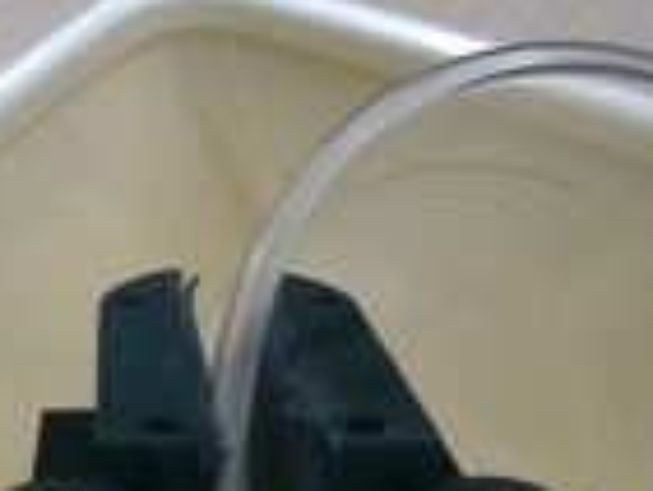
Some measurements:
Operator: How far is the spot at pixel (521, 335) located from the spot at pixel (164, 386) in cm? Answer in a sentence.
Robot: The actual distance between the spot at pixel (521, 335) and the spot at pixel (164, 386) is close to 16 centimeters.
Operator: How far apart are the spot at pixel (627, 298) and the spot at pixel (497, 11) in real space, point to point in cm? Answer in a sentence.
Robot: The spot at pixel (627, 298) and the spot at pixel (497, 11) are 27 centimeters apart.
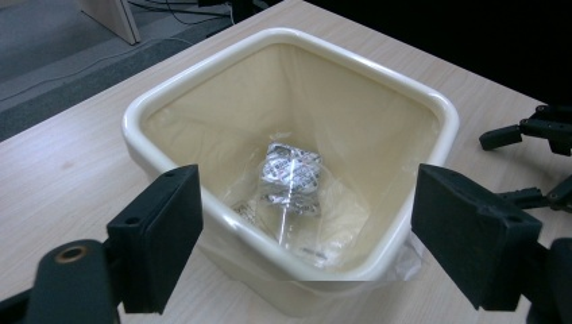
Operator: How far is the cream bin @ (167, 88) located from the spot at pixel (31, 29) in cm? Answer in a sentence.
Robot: The actual distance between the cream bin @ (167, 88) and the spot at pixel (31, 29) is close to 211 centimeters.
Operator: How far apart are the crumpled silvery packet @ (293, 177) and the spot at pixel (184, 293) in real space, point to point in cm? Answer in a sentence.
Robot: The crumpled silvery packet @ (293, 177) and the spot at pixel (184, 293) are 14 centimeters apart.
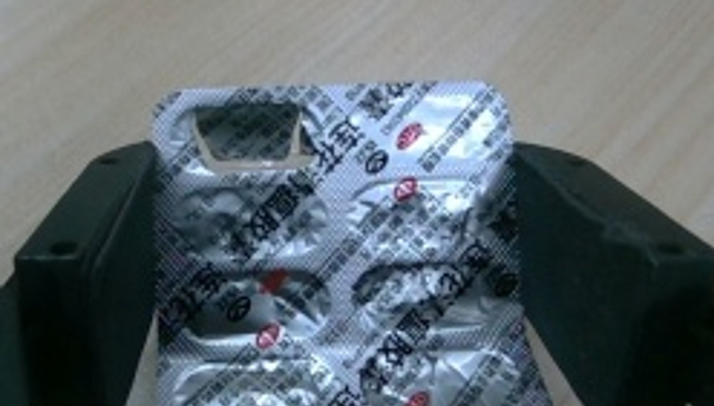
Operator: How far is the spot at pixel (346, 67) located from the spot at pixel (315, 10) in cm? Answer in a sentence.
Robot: The actual distance between the spot at pixel (346, 67) and the spot at pixel (315, 10) is close to 2 centimeters.
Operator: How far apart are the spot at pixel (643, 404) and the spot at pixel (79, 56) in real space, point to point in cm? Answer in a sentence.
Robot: The spot at pixel (643, 404) and the spot at pixel (79, 56) are 13 centimeters apart.
